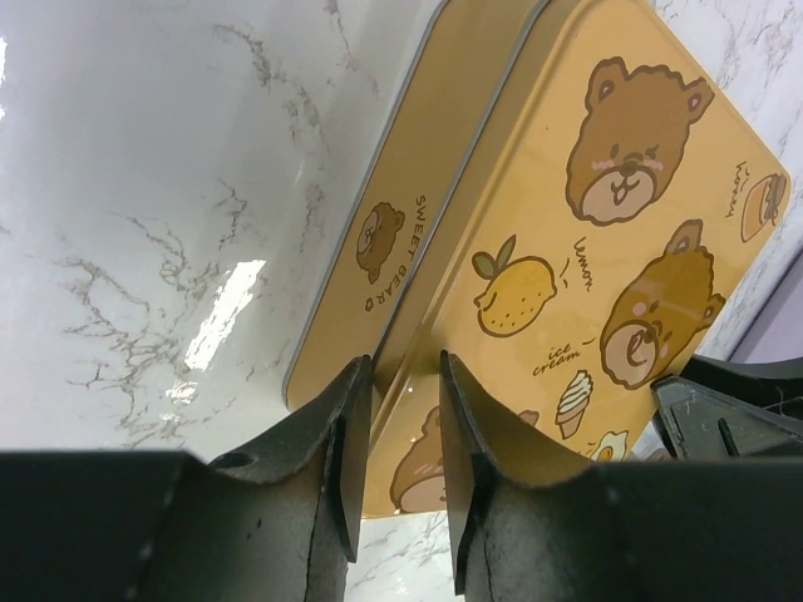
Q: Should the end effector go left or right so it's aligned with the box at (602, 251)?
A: right
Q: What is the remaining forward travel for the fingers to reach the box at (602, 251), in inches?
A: about 1.6in
